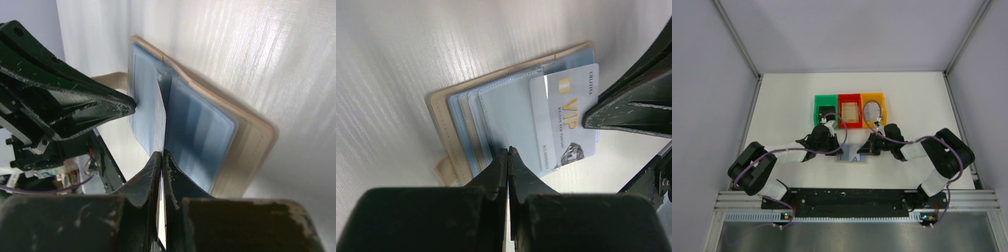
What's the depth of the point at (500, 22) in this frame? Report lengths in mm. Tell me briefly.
The estimated depth of the point at (500, 22) from the camera is 136 millimeters.

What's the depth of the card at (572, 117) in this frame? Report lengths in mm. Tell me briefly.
The estimated depth of the card at (572, 117) from the camera is 168 millimeters.

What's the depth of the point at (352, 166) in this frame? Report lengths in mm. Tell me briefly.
The estimated depth of the point at (352, 166) from the camera is 110 millimeters.

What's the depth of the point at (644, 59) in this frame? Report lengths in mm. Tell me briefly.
The estimated depth of the point at (644, 59) from the camera is 161 millimeters.

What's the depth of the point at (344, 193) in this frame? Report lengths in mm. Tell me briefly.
The estimated depth of the point at (344, 193) from the camera is 111 millimeters.

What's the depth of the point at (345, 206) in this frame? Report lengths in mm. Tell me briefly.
The estimated depth of the point at (345, 206) from the camera is 112 millimeters.

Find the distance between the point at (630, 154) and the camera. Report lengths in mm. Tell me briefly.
Along the camera's viewing axis, the point at (630, 154) is 287 millimeters out.

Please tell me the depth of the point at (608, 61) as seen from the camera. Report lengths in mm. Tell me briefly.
In camera coordinates, the point at (608, 61) has a depth of 208 millimeters.

